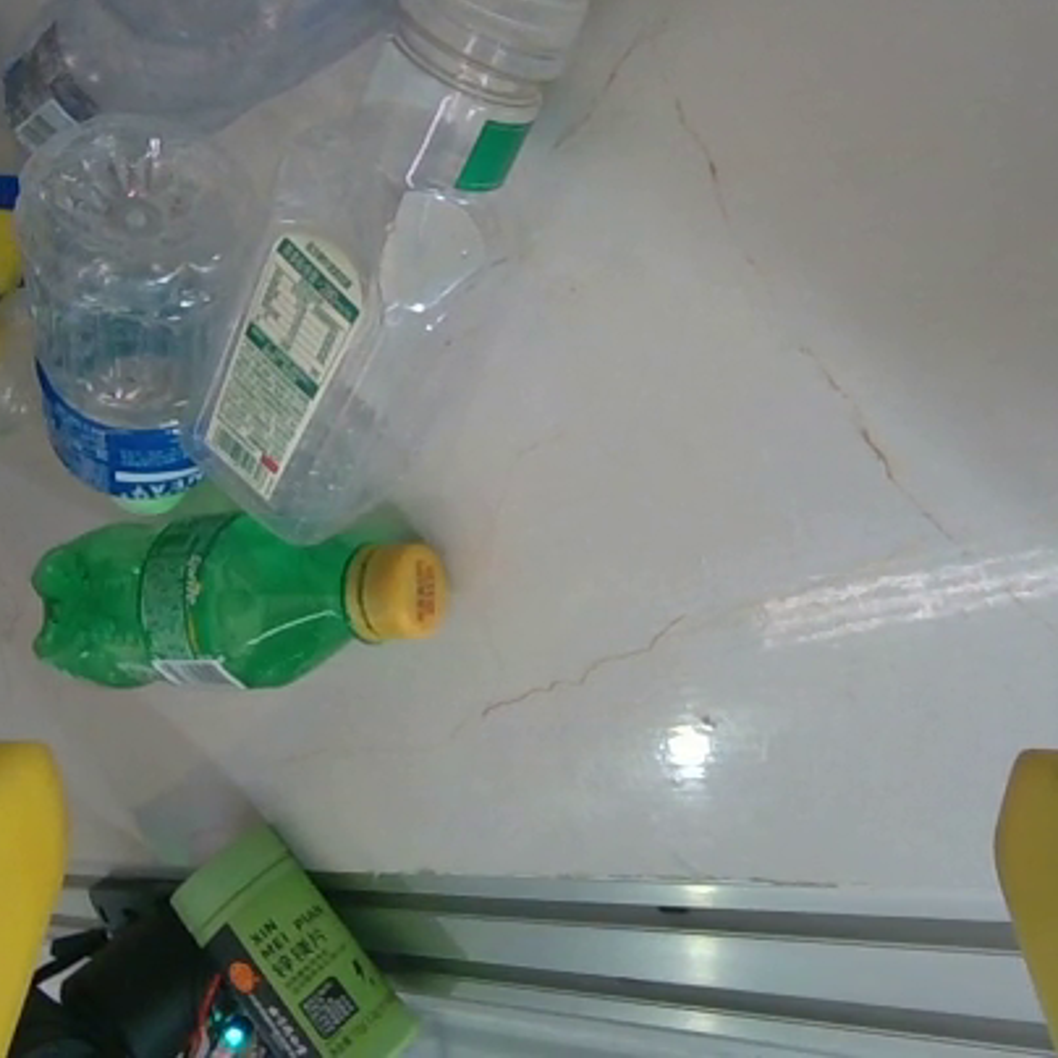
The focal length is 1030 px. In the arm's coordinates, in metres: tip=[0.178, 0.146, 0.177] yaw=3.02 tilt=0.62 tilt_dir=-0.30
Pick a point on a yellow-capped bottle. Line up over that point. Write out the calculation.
Yellow-capped bottle: pixel (213, 601)
Going straight down, the gripper lands at: (977, 360)
Error right in the image ≈ -0.200 m
Error up in the image ≈ -0.102 m
Image right, in the arm's axes = (cos(yaw), sin(yaw)) = (cos(3.02), sin(3.02)) = (-0.993, 0.121)
Image up, in the arm's axes = (-sin(yaw), cos(yaw)) = (-0.121, -0.993)
Move = error right * image right + error up * image up = -0.200 * (-0.993, 0.121) + (-0.102) * (-0.121, -0.993) = (0.211, 0.077) m
Goal = tip + move = (0.178, 0.146) + (0.211, 0.077) = (0.389, 0.223) m
Length of the move = sqrt(0.211^2 + 0.077^2) = 0.225 m
Lined up to begin with (within 0.02 m)? 0.225 >= 0.02, so no
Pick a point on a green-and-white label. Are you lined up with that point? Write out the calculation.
Green-and-white label: pixel (344, 326)
Going straight down, the gripper lands at: (977, 360)
Error right in the image ≈ -0.132 m
Error up in the image ≈ -0.001 m
Image right, in the arm's axes = (cos(yaw), sin(yaw)) = (cos(3.02), sin(3.02)) = (-0.993, 0.121)
Image up, in the arm's axes = (-sin(yaw), cos(yaw)) = (-0.121, -0.993)
Move = error right * image right + error up * image up = -0.132 * (-0.993, 0.121) + (-0.001) * (-0.121, -0.993) = (0.131, -0.015) m
Goal = tip + move = (0.178, 0.146) + (0.131, -0.015) = (0.309, 0.131) m
Length of the move = sqrt(0.131^2 + (-0.015)^2) = 0.132 m
Lined up (within 0.02 m)? 0.132 >= 0.02, so no
